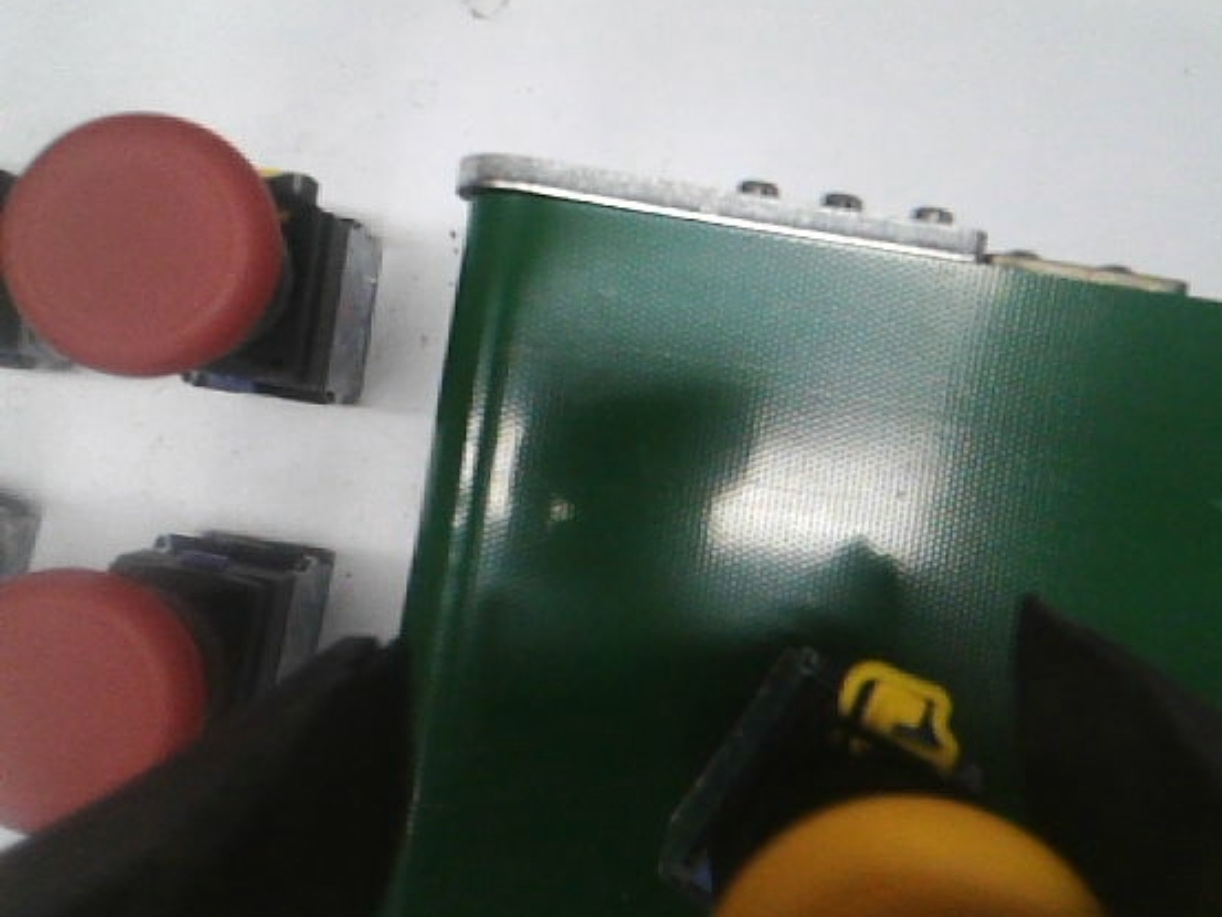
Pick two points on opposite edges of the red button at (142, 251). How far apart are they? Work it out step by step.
True size ≈ 3.7 cm
Edge pixels: (142, 116), (142, 374)
Size in the image = 374 - 116 = 258 px
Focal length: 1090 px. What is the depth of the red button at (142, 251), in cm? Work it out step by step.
Distance = focal length × true size / size in the image = 1090 × 3.7 / 258 = 15.6 cm
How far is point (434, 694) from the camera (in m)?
0.164
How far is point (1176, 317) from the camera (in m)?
0.168
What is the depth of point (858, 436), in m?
0.166
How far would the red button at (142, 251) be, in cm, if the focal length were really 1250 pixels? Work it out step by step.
Distance = focal length × true size / size in the image = 1250 × 3.7 / 258 = 17.9 cm
